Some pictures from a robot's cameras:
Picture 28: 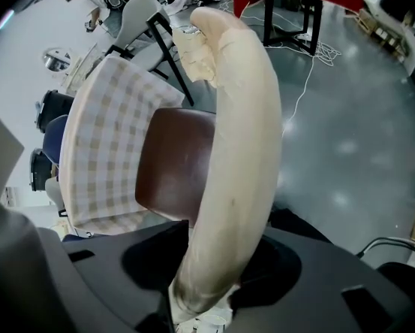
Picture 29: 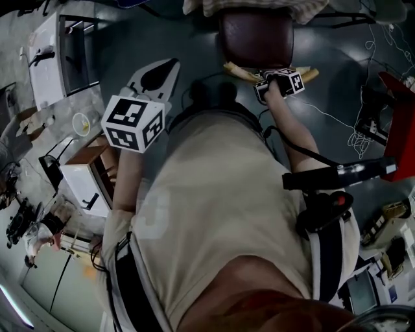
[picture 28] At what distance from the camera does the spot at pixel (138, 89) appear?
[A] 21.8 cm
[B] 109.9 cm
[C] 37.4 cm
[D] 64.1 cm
C
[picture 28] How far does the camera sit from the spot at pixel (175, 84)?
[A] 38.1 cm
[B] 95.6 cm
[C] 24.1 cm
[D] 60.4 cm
B
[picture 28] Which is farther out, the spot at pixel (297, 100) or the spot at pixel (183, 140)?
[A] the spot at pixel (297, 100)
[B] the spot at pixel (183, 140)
A
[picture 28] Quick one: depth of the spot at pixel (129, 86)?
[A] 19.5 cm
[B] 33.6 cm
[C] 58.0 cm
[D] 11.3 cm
B
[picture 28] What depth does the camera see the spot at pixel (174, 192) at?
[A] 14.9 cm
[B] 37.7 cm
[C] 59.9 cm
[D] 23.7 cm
B
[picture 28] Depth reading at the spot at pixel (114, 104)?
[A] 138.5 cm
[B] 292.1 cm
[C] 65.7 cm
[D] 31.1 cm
D
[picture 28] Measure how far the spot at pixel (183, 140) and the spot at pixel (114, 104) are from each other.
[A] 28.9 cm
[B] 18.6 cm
A
